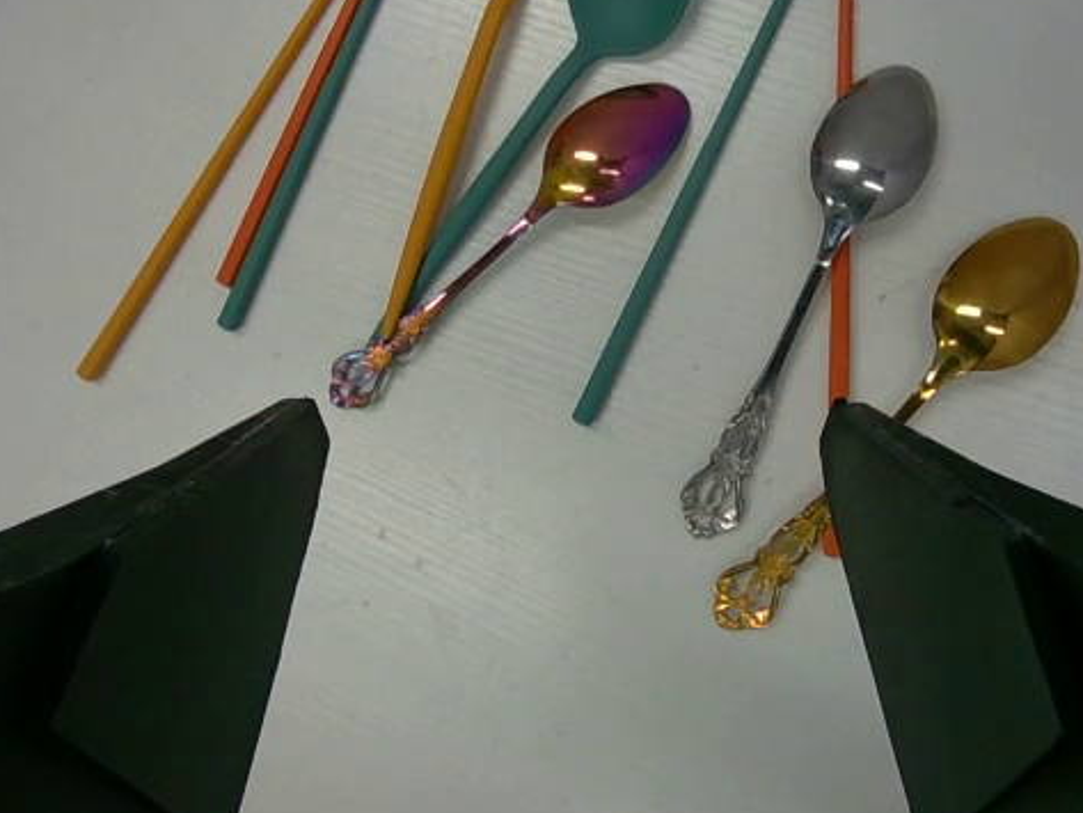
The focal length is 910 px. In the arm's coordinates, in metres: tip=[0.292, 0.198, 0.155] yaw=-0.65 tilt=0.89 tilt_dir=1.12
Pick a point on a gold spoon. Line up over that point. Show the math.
Gold spoon: pixel (1004, 298)
Spot straight below the gripper: (684, 363)
Offset right in the picture ≈ 0.095 m
Offset up in the picture ≈ 0.021 m
Picture right, in the arm's axes = (cos(yaw), sin(yaw)) = (cos(-0.65), sin(-0.65)) = (0.796, -0.605)
Picture up, in the arm's axes = (-sin(yaw), cos(yaw)) = (0.605, 0.796)
Move = offset right × picture right + offset up × picture up = 0.095 × (0.796, -0.605) + 0.021 × (0.605, 0.796) = (0.088, -0.041) m
Goal = tip + move = (0.292, 0.198) + (0.088, -0.041) = (0.380, 0.157) m
Length of the move = √(0.088² + (-0.041)²) = 0.097 m
Lined up before moving (within 0.02 m)? 0.097 ≥ 0.02, so no
